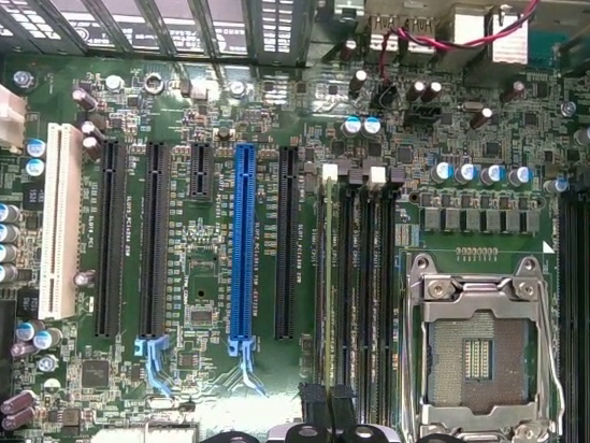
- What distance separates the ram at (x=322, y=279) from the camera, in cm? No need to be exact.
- Approx. 20 cm.
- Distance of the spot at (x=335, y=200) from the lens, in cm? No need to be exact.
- Approx. 21 cm.
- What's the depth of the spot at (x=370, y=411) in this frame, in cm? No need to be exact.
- Approx. 20 cm.
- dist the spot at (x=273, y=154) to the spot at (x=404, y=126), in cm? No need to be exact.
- Approx. 7 cm.
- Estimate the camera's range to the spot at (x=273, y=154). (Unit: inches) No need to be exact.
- Approx. 8 in.
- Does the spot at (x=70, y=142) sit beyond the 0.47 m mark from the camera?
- No.
